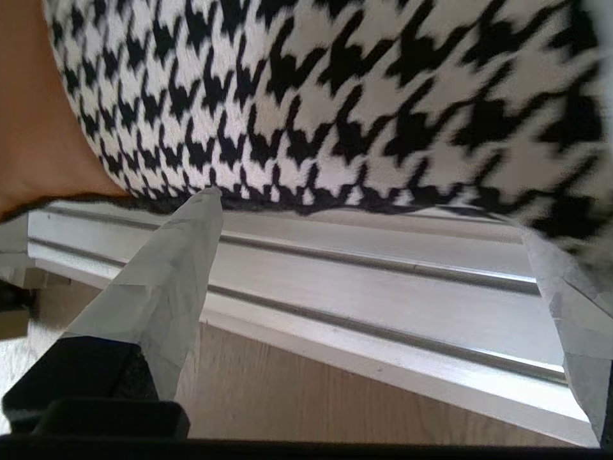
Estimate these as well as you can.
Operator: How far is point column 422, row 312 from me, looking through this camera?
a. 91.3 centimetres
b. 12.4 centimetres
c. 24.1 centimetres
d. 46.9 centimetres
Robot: c. 24.1 centimetres
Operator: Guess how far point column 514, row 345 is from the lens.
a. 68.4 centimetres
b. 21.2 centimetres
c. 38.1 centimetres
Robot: b. 21.2 centimetres
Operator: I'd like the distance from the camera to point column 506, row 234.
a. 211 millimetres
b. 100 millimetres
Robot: a. 211 millimetres
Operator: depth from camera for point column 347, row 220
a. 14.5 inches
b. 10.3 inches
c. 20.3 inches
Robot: b. 10.3 inches
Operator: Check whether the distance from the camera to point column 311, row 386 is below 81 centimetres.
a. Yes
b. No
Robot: a. Yes
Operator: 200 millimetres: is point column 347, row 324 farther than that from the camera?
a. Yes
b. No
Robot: a. Yes
